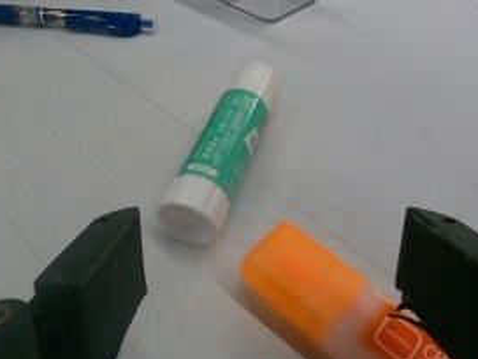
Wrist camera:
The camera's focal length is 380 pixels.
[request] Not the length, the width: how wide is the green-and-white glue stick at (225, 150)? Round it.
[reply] 2 cm
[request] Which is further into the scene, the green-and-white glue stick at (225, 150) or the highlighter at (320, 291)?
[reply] the green-and-white glue stick
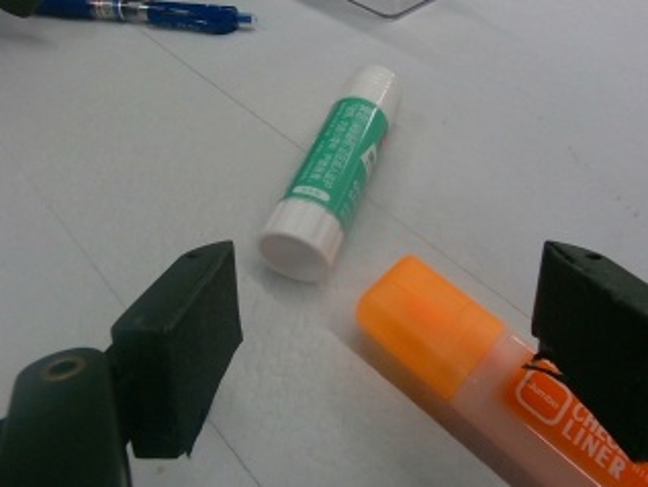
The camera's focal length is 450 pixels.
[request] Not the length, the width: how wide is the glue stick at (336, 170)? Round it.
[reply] 2 cm
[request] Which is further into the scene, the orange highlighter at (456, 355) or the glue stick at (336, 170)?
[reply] the glue stick
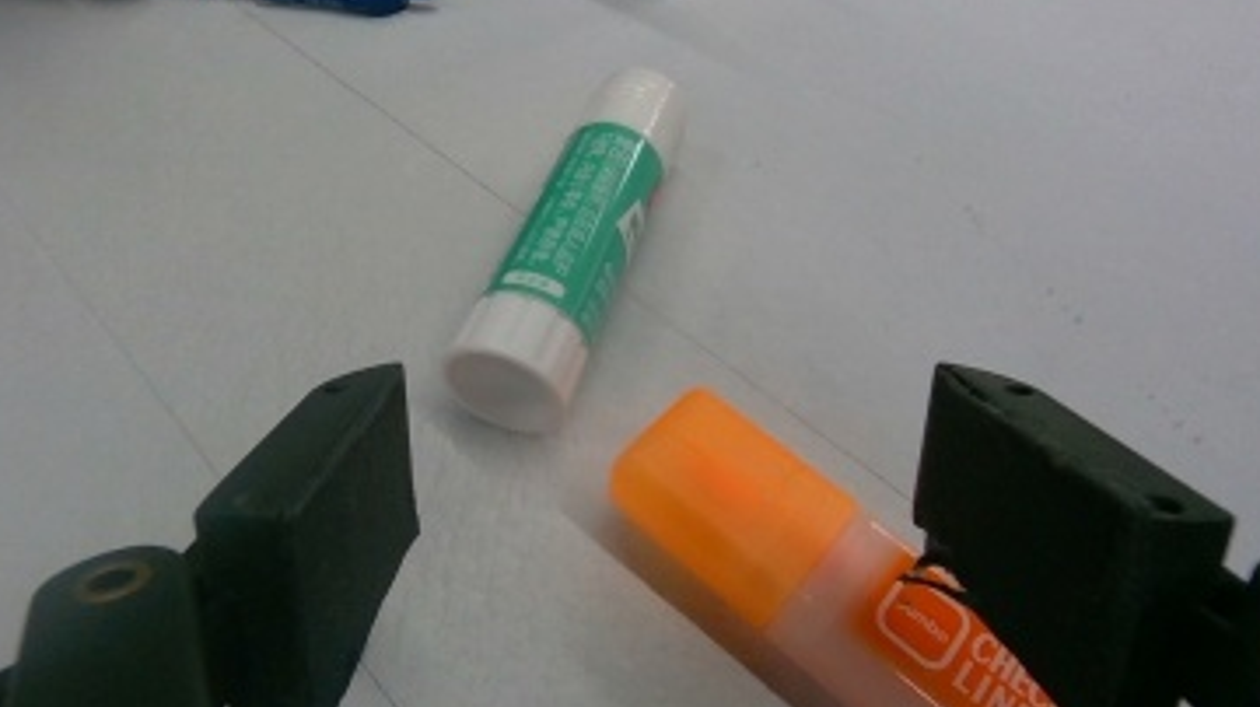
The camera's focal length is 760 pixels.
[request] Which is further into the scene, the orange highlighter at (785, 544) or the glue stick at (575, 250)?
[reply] the glue stick
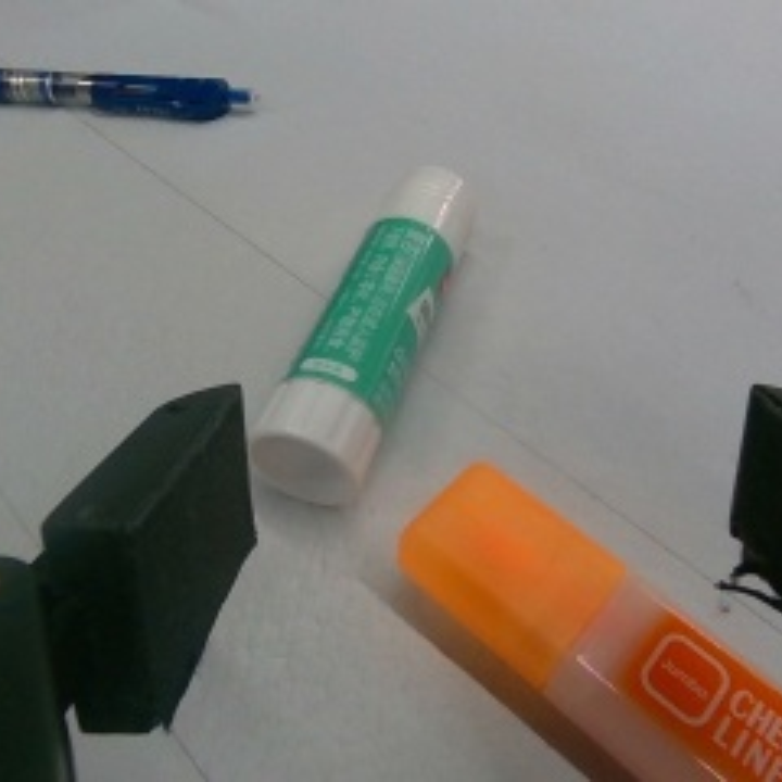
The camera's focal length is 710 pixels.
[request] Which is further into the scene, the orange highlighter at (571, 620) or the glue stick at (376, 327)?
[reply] the glue stick
